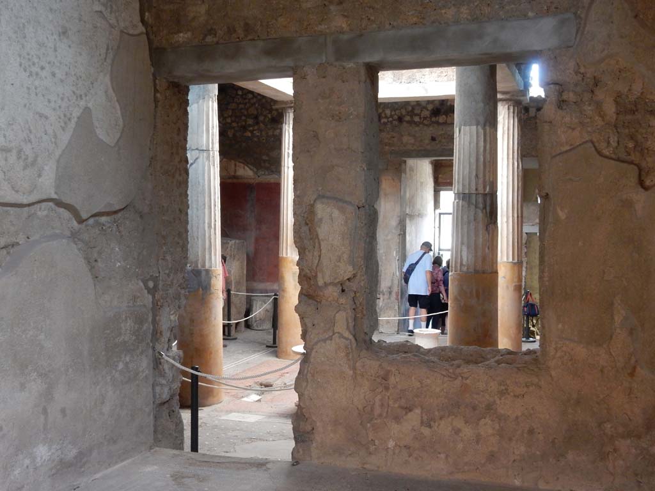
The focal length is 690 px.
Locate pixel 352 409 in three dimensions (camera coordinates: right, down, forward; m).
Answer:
(0.12, 0.77, 3.25)

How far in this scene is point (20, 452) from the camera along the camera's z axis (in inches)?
105

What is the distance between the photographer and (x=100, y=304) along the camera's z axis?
124 inches

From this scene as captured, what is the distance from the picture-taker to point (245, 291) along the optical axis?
12.4 m

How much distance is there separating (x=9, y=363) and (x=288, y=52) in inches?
73.8

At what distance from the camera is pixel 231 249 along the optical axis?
11.7 metres

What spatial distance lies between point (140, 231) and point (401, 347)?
1.43 m

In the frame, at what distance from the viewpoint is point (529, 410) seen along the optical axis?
304cm

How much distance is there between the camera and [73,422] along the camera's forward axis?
9.73 ft

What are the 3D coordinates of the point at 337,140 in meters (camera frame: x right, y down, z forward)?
(0.05, -0.50, 3.28)

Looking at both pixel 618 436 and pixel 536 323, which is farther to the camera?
pixel 536 323

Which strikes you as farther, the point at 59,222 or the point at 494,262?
the point at 494,262

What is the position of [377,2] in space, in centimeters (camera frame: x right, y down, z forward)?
(23, -114, 322)

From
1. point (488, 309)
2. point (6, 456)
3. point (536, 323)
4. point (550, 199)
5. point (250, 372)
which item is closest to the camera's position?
point (6, 456)

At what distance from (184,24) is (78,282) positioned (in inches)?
56.7

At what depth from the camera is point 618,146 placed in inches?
116

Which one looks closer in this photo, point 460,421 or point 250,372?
point 460,421

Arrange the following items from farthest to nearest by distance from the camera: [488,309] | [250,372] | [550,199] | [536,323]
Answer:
[536,323] > [250,372] > [488,309] > [550,199]

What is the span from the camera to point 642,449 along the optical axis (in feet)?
9.45

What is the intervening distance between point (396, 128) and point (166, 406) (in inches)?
325

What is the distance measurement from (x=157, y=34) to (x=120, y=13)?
29 centimetres

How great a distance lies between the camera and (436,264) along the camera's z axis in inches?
419

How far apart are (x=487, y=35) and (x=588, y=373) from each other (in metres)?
1.55
